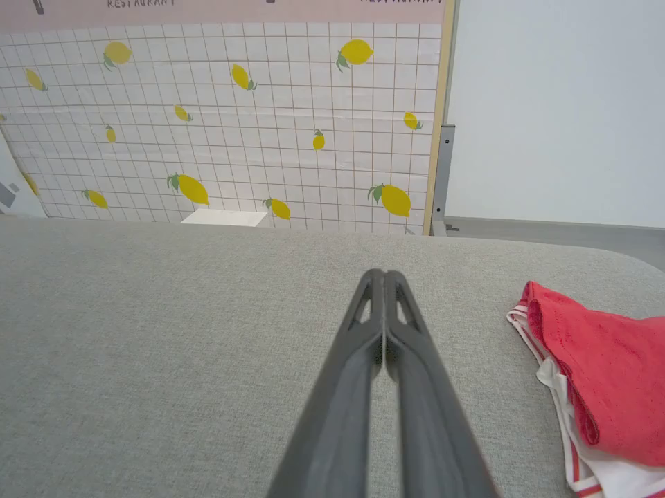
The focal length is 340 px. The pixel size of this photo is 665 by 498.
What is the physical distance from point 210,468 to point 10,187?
1.380m

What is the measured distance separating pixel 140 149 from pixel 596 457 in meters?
1.130

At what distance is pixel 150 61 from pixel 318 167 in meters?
0.468

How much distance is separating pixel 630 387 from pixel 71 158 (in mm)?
1326

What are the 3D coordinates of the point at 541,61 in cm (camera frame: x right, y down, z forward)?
(52.2, -47.1, 79.3)

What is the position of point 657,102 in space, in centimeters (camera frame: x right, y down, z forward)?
(84.2, -38.2, 77.5)

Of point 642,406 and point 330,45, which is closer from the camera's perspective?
point 642,406

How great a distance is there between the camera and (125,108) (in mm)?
940

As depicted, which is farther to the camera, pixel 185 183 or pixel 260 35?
pixel 185 183

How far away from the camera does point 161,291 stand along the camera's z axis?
1.162 ft

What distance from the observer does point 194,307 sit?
33.0 centimetres

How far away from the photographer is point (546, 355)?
0.247 meters

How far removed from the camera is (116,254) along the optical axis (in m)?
0.425

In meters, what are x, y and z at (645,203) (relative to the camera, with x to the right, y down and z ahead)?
(0.935, -0.138, 0.909)

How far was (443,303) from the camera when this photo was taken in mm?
317

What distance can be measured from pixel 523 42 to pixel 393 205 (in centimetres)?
51.2

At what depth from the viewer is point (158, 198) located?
1.070 metres

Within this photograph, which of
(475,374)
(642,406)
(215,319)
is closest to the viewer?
(642,406)

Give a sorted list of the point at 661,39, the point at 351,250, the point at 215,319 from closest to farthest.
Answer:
1. the point at 215,319
2. the point at 351,250
3. the point at 661,39

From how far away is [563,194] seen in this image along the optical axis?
3.118ft

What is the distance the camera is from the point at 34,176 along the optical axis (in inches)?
43.99

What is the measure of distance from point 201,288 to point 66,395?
0.430 feet

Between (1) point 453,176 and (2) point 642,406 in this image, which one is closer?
(2) point 642,406
